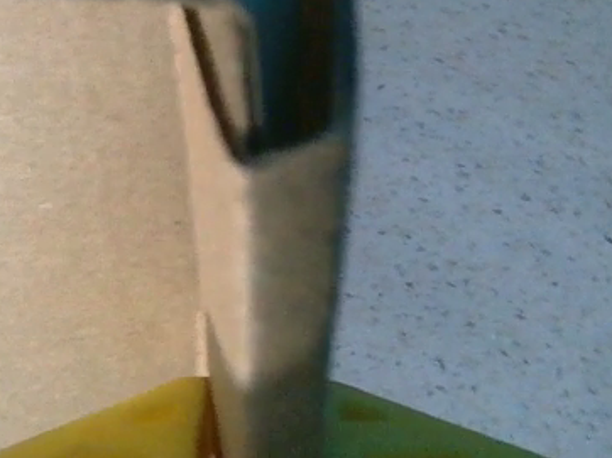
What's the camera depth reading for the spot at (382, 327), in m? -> ~0.302 meters
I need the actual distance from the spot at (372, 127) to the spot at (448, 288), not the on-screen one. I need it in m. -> ~0.082 meters
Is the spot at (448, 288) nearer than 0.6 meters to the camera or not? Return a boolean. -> true
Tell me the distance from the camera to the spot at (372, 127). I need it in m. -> ~0.319 meters
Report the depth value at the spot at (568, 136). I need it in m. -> ~0.321 meters
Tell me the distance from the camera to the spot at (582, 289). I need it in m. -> ~0.308 meters
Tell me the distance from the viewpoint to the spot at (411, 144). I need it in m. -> ~0.318 meters
